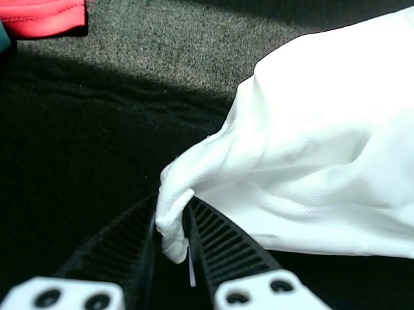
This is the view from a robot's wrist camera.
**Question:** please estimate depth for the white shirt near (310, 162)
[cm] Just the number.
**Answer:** 14.5

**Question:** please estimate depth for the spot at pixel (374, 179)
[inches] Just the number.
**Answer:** 5.7

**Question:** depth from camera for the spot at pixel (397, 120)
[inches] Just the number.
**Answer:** 5.8

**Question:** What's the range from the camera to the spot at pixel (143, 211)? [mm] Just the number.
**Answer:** 116

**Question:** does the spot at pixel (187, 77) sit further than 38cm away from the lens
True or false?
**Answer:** false

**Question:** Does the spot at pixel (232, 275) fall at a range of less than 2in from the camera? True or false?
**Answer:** false

